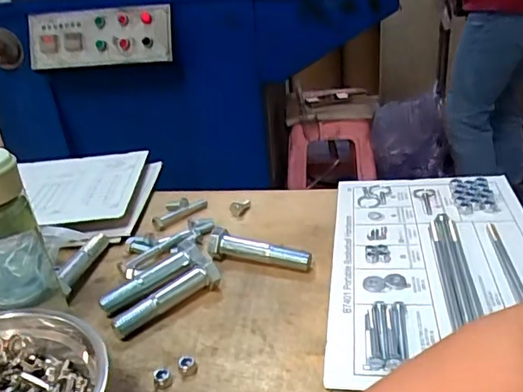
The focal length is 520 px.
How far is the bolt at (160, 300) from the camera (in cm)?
56.3
